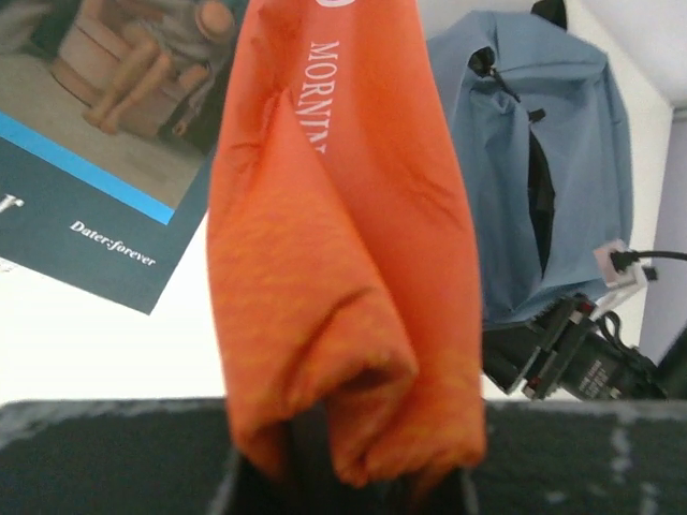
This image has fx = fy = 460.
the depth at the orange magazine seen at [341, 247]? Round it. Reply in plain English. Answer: The z-distance from the camera to the orange magazine seen at [341, 247] is 0.07m.
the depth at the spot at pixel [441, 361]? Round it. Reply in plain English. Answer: The z-distance from the camera to the spot at pixel [441, 361] is 0.06m.
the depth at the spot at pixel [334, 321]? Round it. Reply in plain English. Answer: The z-distance from the camera to the spot at pixel [334, 321] is 0.06m.
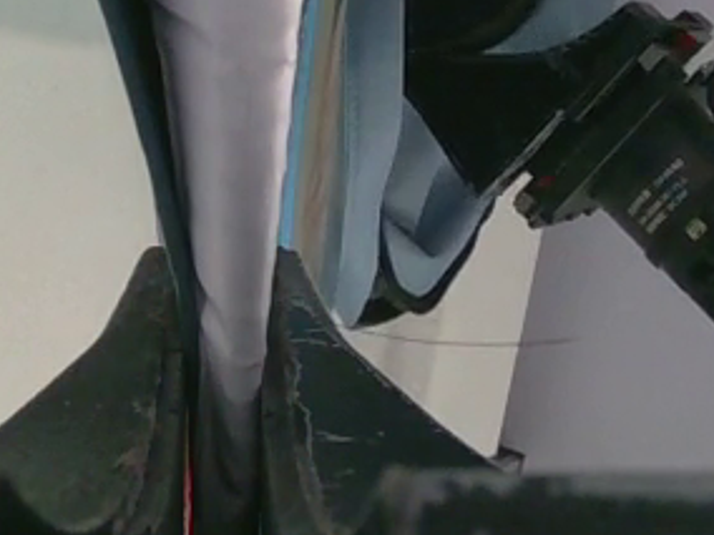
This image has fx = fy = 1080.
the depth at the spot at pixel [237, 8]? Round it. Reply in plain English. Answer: The z-distance from the camera to the spot at pixel [237, 8] is 0.08m.
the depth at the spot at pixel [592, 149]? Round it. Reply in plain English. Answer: The z-distance from the camera to the spot at pixel [592, 149] is 0.43m.
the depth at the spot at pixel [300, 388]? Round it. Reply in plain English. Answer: The z-distance from the camera to the spot at pixel [300, 388] is 0.10m.
